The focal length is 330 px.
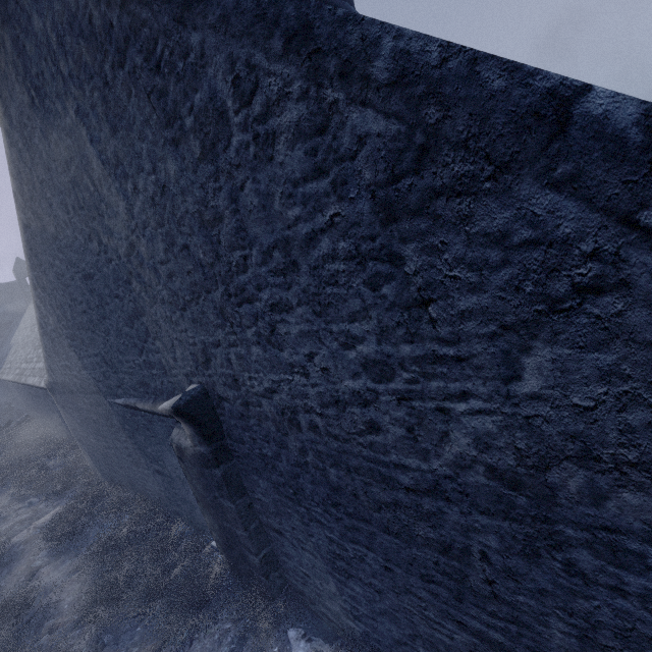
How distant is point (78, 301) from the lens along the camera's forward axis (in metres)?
5.59

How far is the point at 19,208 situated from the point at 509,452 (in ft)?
25.8

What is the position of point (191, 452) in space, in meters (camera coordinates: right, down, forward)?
(-1.76, 1.65, 4.25)

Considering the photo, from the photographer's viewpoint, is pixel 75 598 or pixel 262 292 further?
pixel 75 598

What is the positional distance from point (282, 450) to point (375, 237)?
239cm

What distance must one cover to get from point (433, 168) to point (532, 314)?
0.75 metres

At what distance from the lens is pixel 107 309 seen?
506 cm

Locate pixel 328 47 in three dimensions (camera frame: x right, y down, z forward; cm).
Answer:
(1, -133, 156)

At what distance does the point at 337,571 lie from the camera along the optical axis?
3391mm

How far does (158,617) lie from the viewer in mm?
4750

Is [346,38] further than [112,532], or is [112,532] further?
[112,532]

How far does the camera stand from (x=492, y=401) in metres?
1.61

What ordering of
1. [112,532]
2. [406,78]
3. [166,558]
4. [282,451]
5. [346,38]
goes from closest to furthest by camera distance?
1. [406,78]
2. [346,38]
3. [282,451]
4. [166,558]
5. [112,532]

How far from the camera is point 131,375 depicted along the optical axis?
5434 mm

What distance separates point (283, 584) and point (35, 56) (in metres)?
7.13

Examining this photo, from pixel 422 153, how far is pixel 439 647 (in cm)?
366

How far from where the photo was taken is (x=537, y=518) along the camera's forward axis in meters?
1.69

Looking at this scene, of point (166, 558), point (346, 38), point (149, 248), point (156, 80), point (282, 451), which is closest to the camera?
point (346, 38)

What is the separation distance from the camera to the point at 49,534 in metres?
7.24

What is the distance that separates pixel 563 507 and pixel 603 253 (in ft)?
4.03

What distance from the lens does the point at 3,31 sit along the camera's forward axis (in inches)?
154

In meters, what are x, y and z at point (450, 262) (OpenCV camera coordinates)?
(0.58, -0.29, 1.51)

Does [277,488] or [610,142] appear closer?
[610,142]
